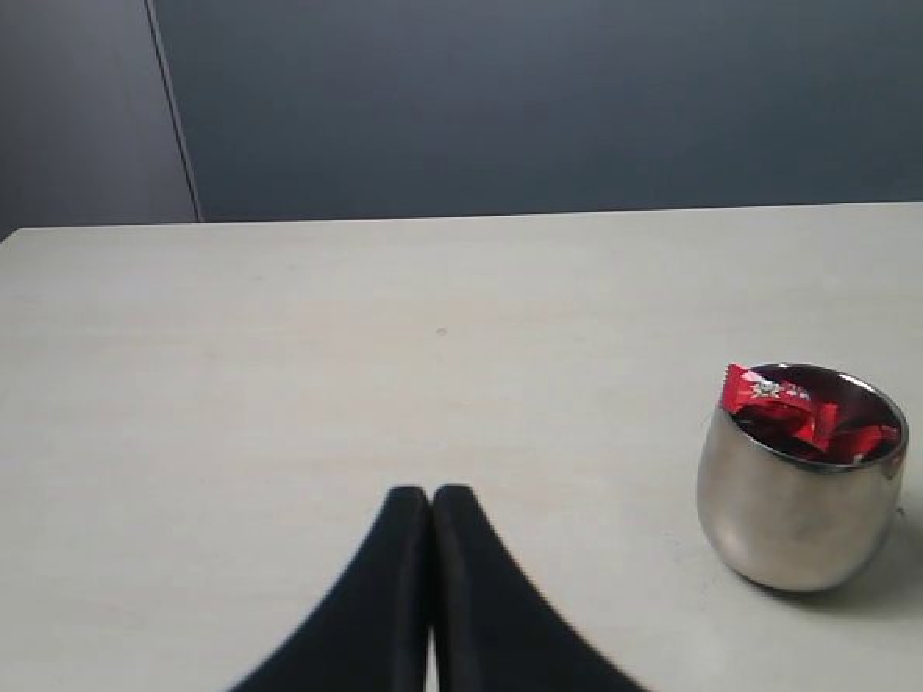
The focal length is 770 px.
Query: Work out how far left or right the cup at pixel x=798, y=494 is from the claw. Use inches. Round it. Just the number. Count right as positive.
Result: 6
Query: How far forward is the cup at pixel x=798, y=494, measured from the fingertips along where the gripper points, in inches? Round it. Just the number.
Result: 6
